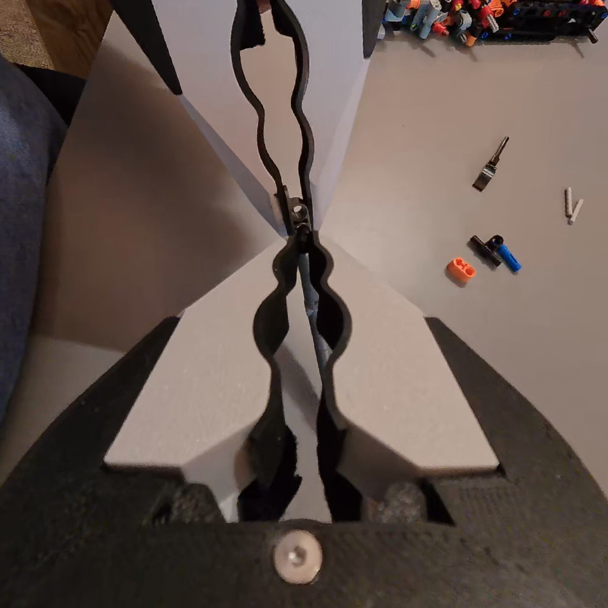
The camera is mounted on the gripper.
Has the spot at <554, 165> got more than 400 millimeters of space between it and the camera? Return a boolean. false
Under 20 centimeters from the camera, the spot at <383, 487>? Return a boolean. true
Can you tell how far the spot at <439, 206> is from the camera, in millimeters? 263 millimeters
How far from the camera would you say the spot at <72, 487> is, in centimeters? 6.2 centimeters
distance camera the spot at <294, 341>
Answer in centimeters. 21.5 centimeters
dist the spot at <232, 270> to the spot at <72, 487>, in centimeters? 16.6 centimeters
